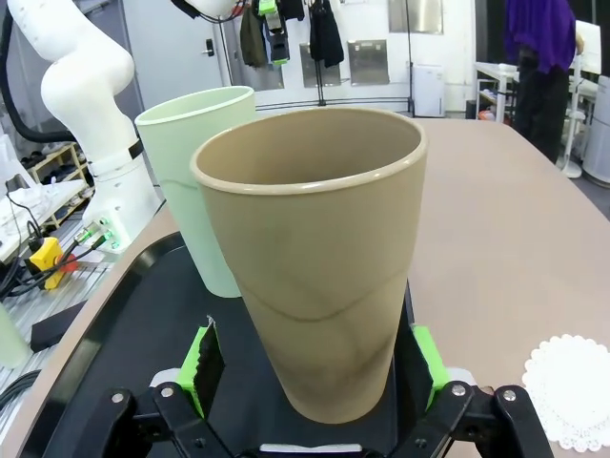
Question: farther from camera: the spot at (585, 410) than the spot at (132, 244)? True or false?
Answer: false

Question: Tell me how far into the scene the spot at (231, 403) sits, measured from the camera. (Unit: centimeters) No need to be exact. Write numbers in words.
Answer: twenty centimetres

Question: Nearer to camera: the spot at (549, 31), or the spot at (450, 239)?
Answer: the spot at (450, 239)

